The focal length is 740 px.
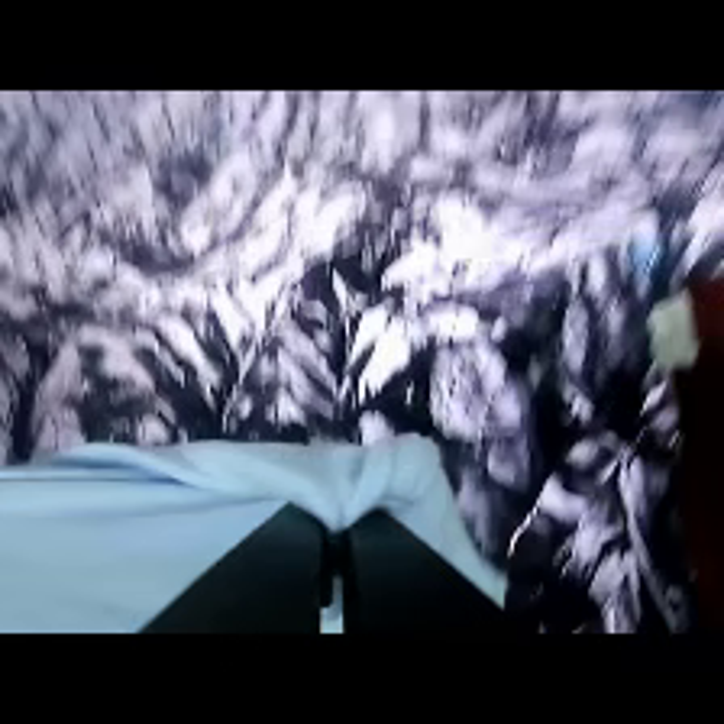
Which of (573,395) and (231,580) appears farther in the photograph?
(573,395)

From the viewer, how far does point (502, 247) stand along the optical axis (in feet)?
1.86

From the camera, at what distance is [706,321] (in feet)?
1.72

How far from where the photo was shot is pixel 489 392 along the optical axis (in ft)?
1.79

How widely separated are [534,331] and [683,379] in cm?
10.6

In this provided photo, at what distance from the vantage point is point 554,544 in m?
0.51

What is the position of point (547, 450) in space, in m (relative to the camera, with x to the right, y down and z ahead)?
(0.166, 0.035, 0.527)

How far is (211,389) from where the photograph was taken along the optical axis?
0.59m

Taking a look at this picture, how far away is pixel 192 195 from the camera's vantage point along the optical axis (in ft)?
2.06

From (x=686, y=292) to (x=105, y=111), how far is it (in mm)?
494

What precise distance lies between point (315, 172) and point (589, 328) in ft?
0.81

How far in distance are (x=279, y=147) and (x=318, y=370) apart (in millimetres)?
192

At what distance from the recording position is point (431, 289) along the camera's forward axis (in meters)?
0.57

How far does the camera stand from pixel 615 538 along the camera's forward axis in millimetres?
505

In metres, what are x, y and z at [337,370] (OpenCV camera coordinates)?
(0.018, -0.025, 0.571)

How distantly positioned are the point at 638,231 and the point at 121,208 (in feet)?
1.35

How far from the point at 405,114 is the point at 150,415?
1.031 ft

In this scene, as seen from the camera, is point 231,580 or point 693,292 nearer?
point 231,580

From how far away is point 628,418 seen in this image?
1.708 feet

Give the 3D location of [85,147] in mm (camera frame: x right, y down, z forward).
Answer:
(-199, -222, 645)
